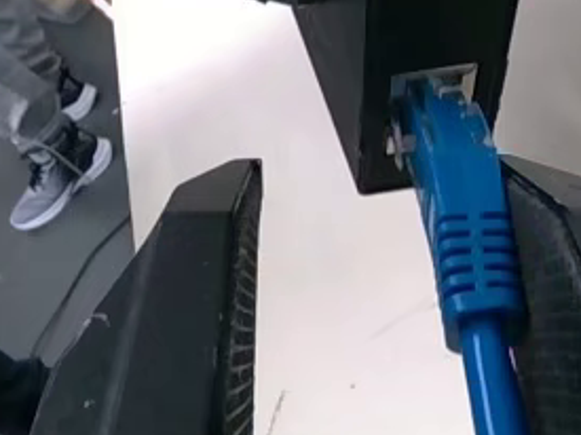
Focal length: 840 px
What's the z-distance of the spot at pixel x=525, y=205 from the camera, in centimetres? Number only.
8.2
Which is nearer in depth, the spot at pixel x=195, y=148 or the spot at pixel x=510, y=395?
spot at pixel x=510, y=395
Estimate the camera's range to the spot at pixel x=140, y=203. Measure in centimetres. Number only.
32.5
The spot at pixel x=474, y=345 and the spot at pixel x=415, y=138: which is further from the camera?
spot at pixel x=415, y=138
